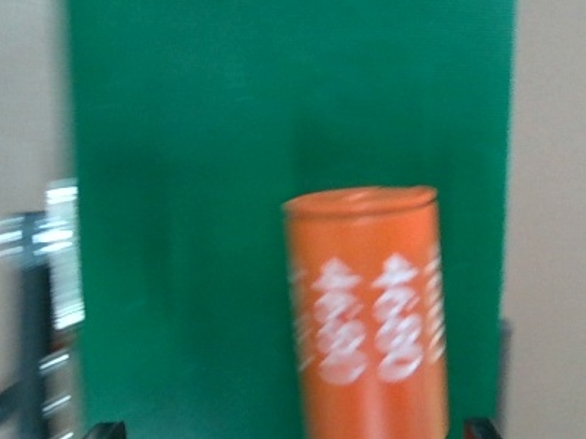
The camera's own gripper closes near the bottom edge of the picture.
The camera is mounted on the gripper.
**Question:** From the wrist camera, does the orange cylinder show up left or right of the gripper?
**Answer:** right

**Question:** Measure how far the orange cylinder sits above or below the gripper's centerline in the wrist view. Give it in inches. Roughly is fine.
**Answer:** up by 2

